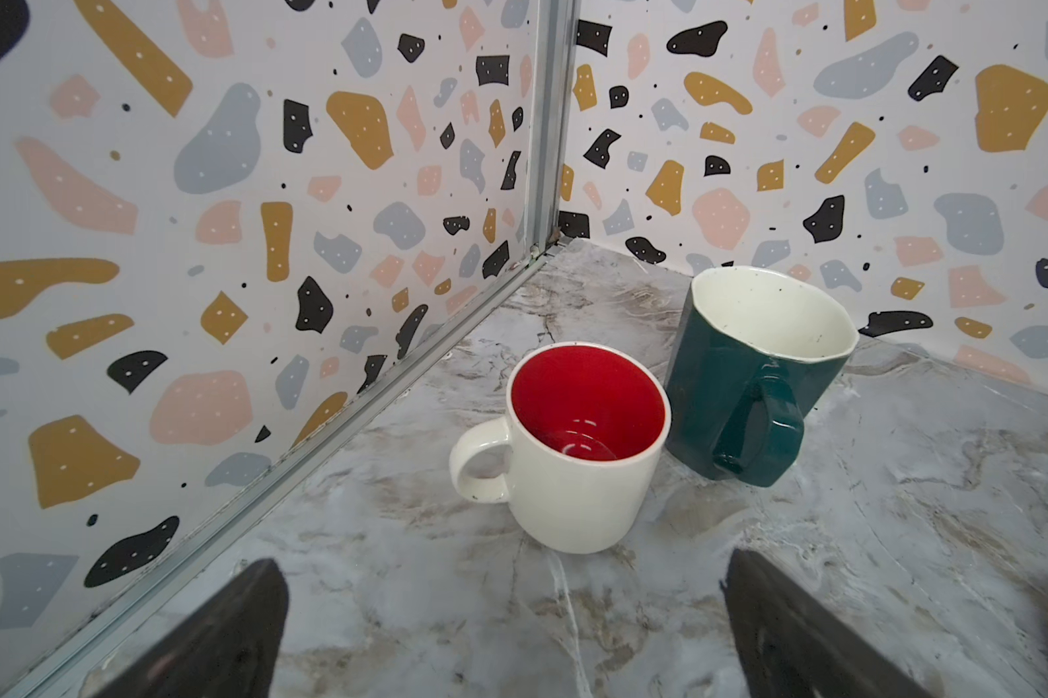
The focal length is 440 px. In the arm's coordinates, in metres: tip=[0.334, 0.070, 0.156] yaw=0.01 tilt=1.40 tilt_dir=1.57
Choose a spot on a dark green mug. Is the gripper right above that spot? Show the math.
Dark green mug: at (778, 367)
Going straight down, the gripper lands: below the image
Offset right in the image ≈ 0.132 m
Offset up in the image ≈ 0.115 m
Image right, in the arm's axes = (cos(yaw), sin(yaw)) = (cos(0.01), sin(0.01)) = (1.000, 0.010)
Image up, in the arm's axes = (-sin(yaw), cos(yaw)) = (-0.010, 1.000)
Move = offset right × image right + offset up × image up = 0.132 × (1.000, 0.010) + 0.115 × (-0.010, 1.000) = (0.131, 0.116) m
Target = tip + move = (0.334, 0.070) + (0.131, 0.116) = (0.465, 0.186) m
Distance to move = √(0.131² + 0.116²) = 0.175 m
Lined up (within 0.02 m)? 0.175 ≥ 0.02, so no
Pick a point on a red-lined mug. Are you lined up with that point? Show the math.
Red-lined mug: at (585, 424)
Going straight down, the gripper lands: below the image
Offset right in the image ≈ 0.055 m
Offset up in the image ≈ 0.147 m
Image right, in the arm's axes = (cos(yaw), sin(yaw)) = (cos(0.01), sin(0.01)) = (1.000, 0.010)
Image up, in the arm's axes = (-sin(yaw), cos(yaw)) = (-0.010, 1.000)
Move = offset right × image right + offset up × image up = 0.055 × (1.000, 0.010) + 0.147 × (-0.010, 1.000) = (0.054, 0.148) m
Target = tip + move = (0.334, 0.070) + (0.054, 0.148) = (0.388, 0.218) m
Distance to move = √(0.054² + 0.148²) = 0.158 m
Lined up (within 0.02 m)? 0.158 ≥ 0.02, so no
